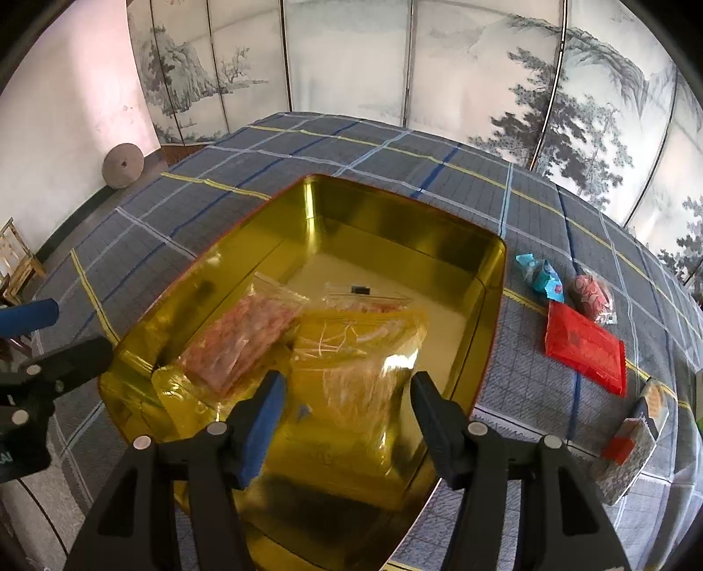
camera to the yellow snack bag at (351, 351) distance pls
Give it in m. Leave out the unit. 0.117
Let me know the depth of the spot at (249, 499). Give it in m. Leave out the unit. 0.116
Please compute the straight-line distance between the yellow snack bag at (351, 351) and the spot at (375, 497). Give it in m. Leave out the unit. 0.085
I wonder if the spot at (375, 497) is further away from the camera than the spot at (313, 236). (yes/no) No
